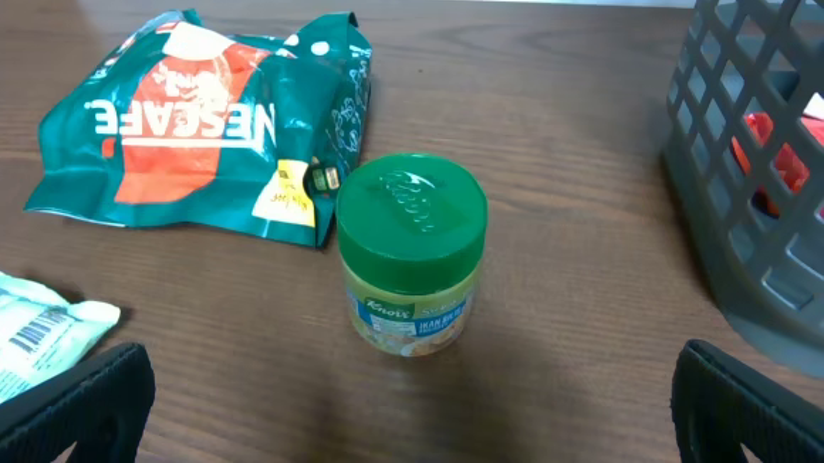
A tray lid slides in from the camera's right side. Which is hidden first: the green packet at column 203, row 135 or the green-lidded jar? the green-lidded jar
Which would be less likely to stick out past the edges of a small coaster if placed on it, the green packet at column 203, row 135 or the green-lidded jar? the green-lidded jar
When resizing the outline of the green packet at column 203, row 135 to match the green-lidded jar, would a scale factor below 1 be an error? no
Counting items across the picture from one side, which side, right or left, should you count from for the green packet at column 203, row 135 to be counted after the green-lidded jar? right
